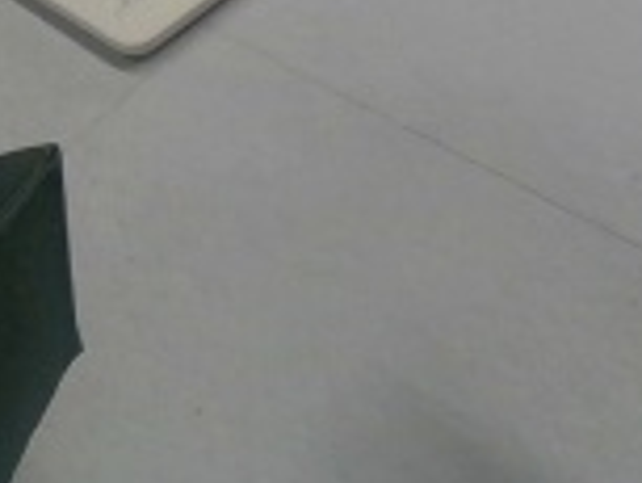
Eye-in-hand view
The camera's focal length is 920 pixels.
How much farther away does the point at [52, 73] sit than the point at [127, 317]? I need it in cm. 3.0 centimeters
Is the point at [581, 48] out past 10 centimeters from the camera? yes
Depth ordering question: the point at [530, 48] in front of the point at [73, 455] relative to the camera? no
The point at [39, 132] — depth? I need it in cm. 17.8 centimeters
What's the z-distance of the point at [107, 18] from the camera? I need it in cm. 18.6 centimeters
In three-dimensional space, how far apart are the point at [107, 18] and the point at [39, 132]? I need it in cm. 2.8 centimeters
